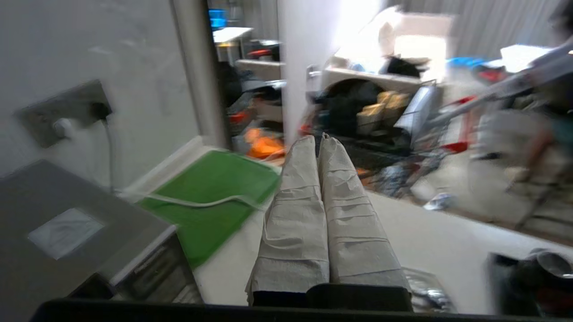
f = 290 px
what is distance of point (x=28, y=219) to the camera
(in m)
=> 0.393
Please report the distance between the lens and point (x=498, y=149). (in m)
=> 2.261
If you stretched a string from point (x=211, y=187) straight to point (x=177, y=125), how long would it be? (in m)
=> 0.234
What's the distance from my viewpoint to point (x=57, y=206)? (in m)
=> 0.410
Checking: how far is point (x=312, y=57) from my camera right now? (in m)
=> 1.708
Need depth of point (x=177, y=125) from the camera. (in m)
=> 0.899
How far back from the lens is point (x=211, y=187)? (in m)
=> 0.837
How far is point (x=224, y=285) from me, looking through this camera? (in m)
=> 0.624
